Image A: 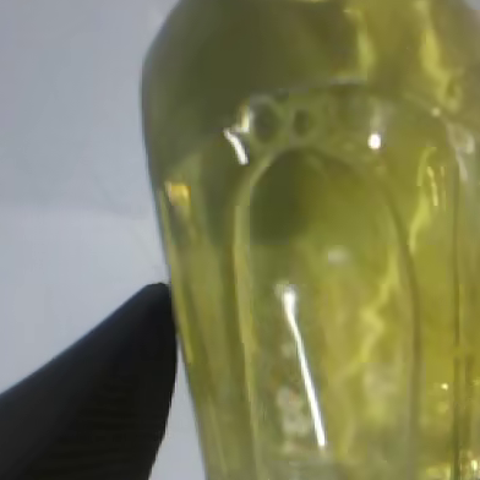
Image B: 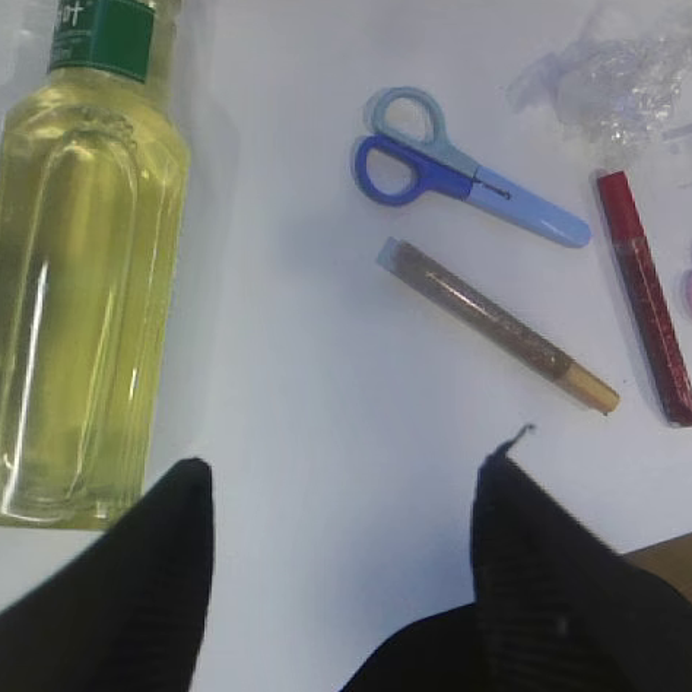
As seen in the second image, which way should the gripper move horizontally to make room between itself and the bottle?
right

